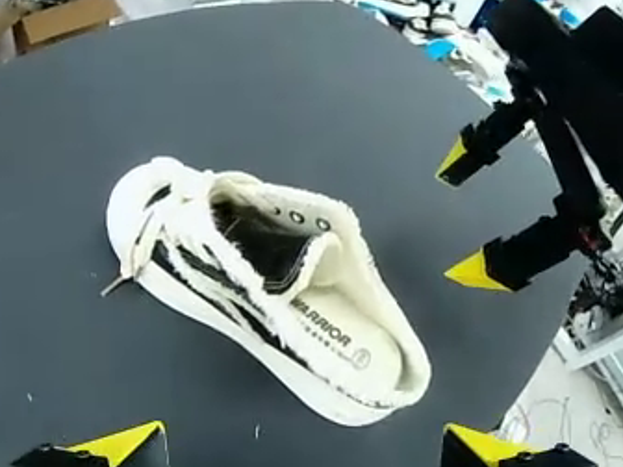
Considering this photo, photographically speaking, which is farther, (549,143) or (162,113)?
(162,113)

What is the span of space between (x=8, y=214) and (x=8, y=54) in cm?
215.0

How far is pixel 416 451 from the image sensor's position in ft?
0.818

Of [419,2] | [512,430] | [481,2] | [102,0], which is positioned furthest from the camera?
[481,2]

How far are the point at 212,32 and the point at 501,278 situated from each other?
52.4 cm

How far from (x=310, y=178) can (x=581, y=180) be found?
10.30 inches

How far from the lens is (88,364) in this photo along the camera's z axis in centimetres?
22.4

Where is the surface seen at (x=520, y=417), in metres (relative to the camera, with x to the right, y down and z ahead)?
(0.740, 0.617, 1.119)

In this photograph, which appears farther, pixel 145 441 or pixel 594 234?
pixel 594 234

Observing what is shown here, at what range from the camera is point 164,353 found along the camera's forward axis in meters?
0.245

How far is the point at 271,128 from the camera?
410mm

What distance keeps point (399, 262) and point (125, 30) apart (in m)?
0.505

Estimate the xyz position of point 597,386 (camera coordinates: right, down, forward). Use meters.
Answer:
(1.289, 0.622, 1.304)

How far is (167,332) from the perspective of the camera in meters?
0.255

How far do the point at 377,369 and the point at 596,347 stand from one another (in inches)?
59.06

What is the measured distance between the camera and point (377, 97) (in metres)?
0.514

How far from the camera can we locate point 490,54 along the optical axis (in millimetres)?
1244

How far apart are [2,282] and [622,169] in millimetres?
402

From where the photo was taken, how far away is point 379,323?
0.843ft

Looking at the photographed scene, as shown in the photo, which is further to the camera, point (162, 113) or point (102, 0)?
point (102, 0)

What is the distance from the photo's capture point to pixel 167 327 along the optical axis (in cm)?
25.7

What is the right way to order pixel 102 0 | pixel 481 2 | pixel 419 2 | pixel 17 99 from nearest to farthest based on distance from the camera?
1. pixel 17 99
2. pixel 419 2
3. pixel 102 0
4. pixel 481 2

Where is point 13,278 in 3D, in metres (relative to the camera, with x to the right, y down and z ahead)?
(-0.231, 0.026, 0.240)
